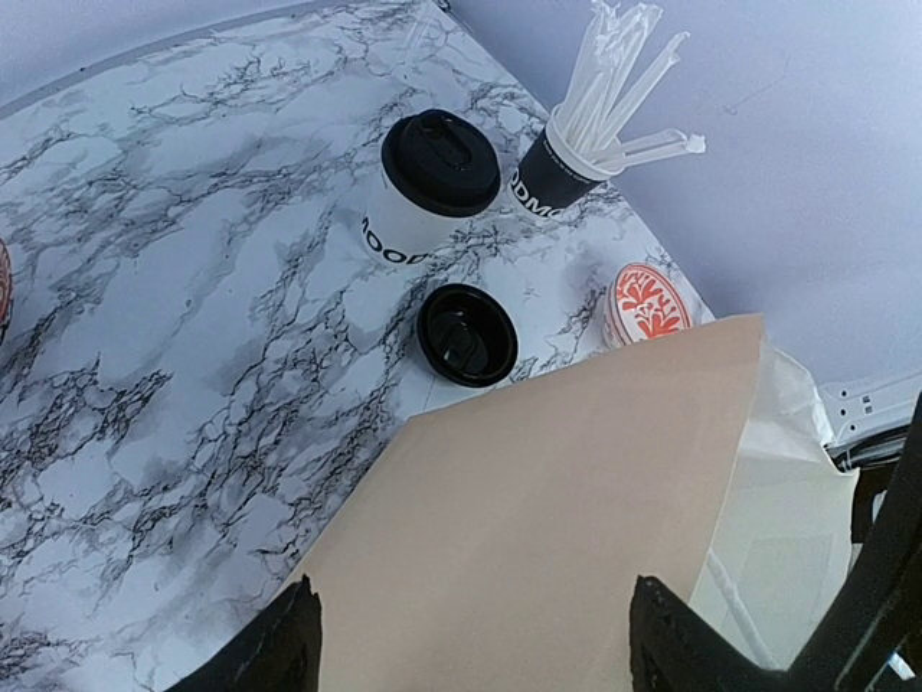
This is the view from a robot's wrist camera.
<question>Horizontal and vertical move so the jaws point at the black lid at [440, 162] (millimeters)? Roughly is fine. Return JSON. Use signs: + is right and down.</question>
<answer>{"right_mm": -22, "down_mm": -77}</answer>
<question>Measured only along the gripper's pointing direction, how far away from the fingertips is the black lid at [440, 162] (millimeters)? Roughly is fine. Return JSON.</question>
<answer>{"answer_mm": 268}</answer>
